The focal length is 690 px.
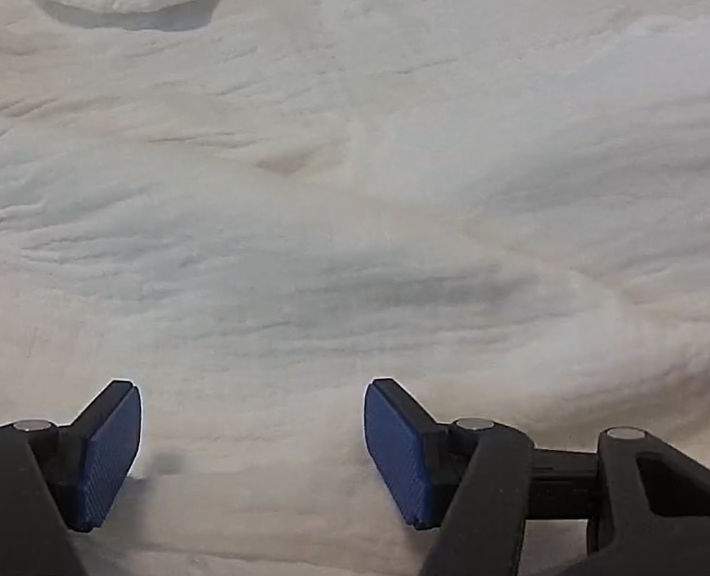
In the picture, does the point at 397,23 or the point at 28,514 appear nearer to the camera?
the point at 28,514

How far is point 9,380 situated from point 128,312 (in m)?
0.045

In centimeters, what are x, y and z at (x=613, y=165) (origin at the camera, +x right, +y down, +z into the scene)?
(7.6, -3.4, 19.0)

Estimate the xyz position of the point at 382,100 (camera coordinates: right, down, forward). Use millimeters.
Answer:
(11, -66, 241)

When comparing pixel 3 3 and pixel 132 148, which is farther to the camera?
pixel 3 3

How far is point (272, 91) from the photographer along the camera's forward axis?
24.9cm

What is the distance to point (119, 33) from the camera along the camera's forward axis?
0.904 ft

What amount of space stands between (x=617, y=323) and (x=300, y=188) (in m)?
0.099

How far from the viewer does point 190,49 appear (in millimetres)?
265

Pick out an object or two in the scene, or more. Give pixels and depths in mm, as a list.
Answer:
- white crinkled muslin garment [346, 95]: 244 mm

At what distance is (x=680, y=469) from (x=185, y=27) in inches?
10.13

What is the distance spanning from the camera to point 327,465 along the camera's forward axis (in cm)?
18.2

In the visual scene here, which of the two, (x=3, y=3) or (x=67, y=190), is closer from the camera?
(x=67, y=190)

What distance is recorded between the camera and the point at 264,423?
18.9 centimetres

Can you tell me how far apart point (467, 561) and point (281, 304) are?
13.4 centimetres

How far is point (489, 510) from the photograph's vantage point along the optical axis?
0.083 m

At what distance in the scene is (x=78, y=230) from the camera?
21.9 centimetres

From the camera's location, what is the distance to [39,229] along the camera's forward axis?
22.4 centimetres
